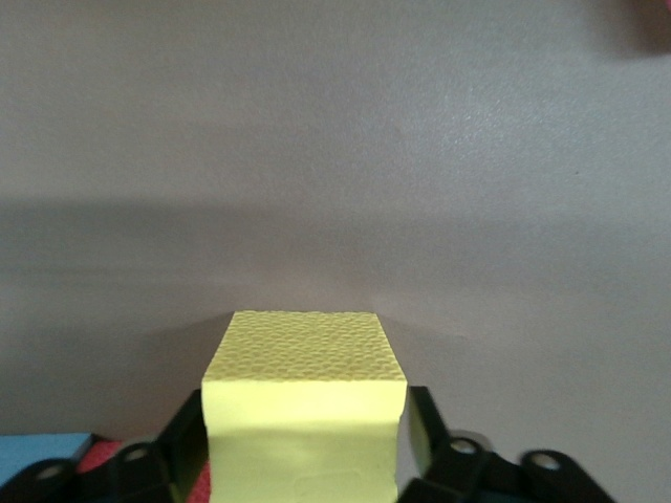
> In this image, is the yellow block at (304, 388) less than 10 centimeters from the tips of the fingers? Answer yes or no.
Yes.
